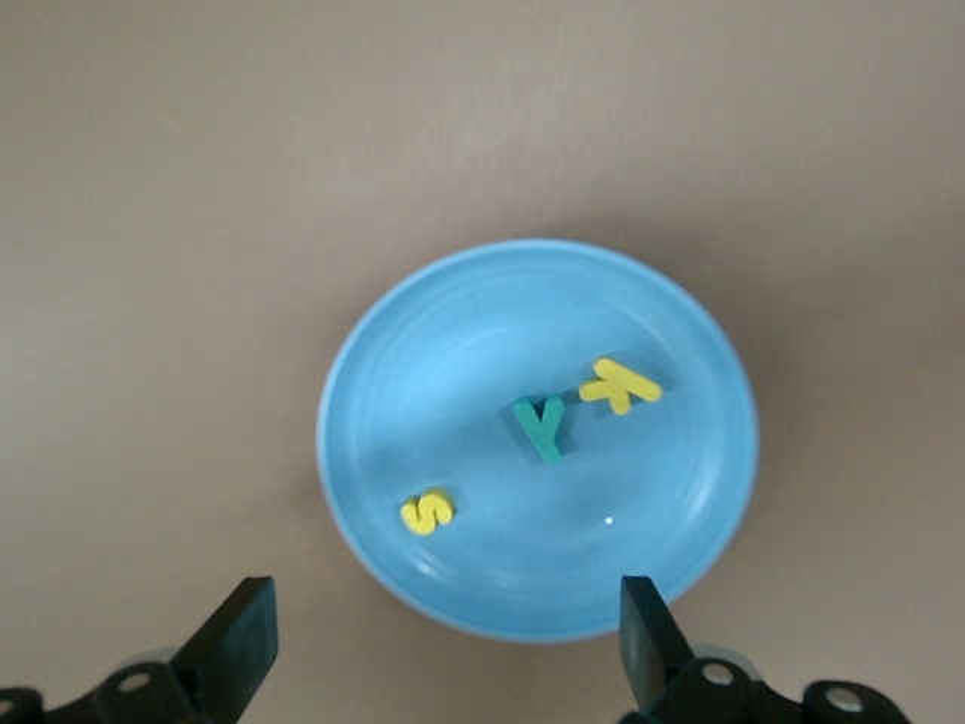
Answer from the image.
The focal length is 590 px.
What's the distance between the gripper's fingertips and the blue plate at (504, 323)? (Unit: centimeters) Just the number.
13.4
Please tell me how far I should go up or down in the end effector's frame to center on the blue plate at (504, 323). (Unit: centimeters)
up 7.3
